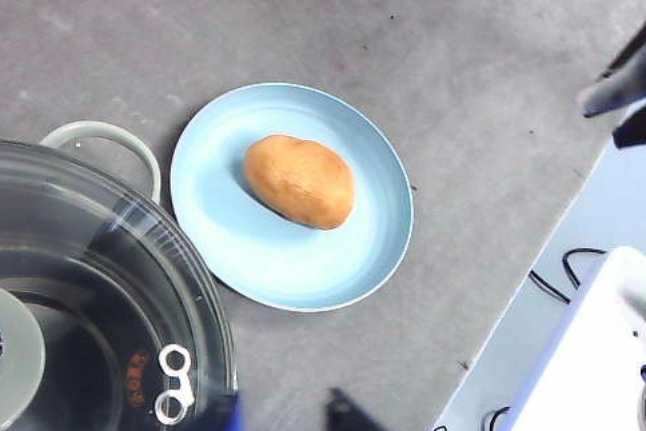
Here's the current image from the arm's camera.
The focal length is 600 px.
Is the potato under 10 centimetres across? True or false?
True.
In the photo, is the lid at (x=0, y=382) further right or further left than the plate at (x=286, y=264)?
Left.
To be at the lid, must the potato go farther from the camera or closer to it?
Closer.
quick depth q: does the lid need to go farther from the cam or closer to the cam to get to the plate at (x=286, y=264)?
Farther.
